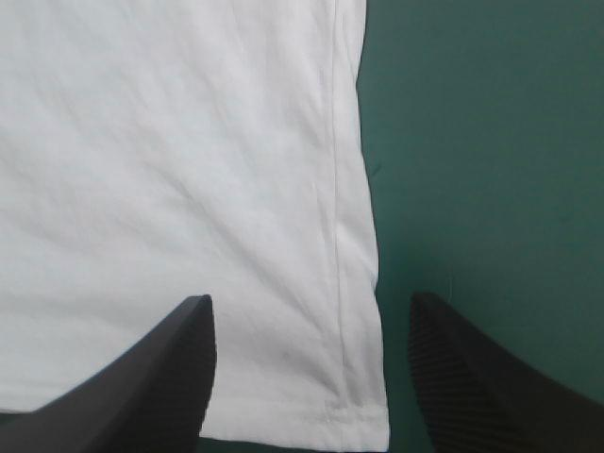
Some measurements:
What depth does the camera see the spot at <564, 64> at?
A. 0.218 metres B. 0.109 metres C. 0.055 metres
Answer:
A
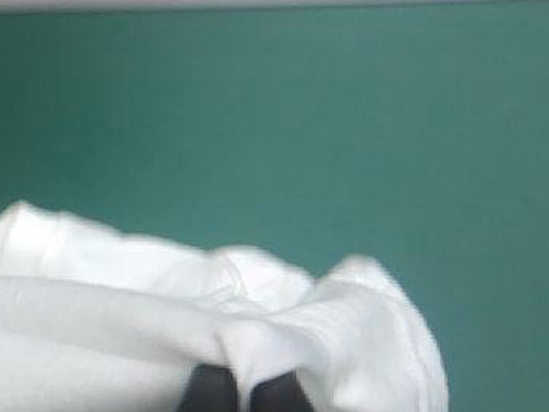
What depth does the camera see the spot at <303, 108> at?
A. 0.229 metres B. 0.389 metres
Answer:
B
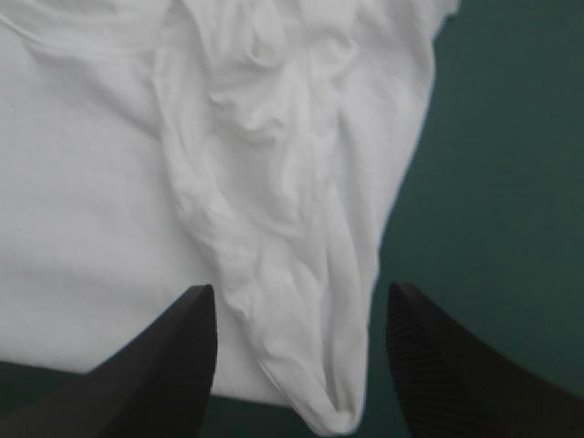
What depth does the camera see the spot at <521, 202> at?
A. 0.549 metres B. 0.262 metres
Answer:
B
